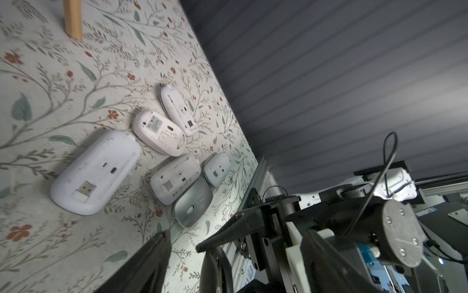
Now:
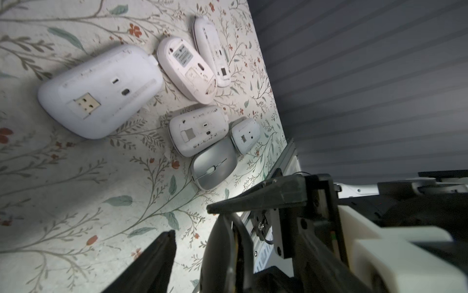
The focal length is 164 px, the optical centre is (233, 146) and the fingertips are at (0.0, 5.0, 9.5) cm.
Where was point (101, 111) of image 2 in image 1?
[97, 191]
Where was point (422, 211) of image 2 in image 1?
[337, 212]
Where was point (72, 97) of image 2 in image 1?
[74, 188]
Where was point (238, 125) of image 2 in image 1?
[209, 163]
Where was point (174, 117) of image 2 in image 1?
[153, 174]
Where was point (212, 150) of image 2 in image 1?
[188, 192]
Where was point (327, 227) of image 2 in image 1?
[280, 240]
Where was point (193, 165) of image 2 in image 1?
[174, 210]
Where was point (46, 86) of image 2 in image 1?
[55, 185]
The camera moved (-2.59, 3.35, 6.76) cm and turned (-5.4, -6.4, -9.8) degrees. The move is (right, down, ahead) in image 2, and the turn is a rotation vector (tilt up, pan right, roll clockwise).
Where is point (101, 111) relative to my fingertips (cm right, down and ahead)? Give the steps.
In image 1: (97, 191)
Lens distortion: small, but non-square pixels can throw off triangulation
Depth by eye ~ 14.5 cm
Right of the camera ~ -11.7 cm
Down from the camera ~ -2.9 cm
From the fingertips = (right, down, depth) - fingertips = (-11.7, -2.9, 14.5) - (0.0, 5.0, 9.5) = (-11.7, -7.9, 5.0) cm
Would the fingertips close on that exact spot? no
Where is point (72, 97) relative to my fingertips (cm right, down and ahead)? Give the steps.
In image 1: (74, 188)
Lens distortion: small, but non-square pixels can throw off triangulation
Depth by eye ~ 13.2 cm
Right of the camera ~ -13.0 cm
Down from the camera ~ -3.7 cm
From the fingertips = (right, down, depth) - fingertips = (-13.0, -3.7, 13.2) - (0.0, 5.0, 9.5) = (-13.0, -8.7, 3.7) cm
Would the fingertips close on that exact spot? no
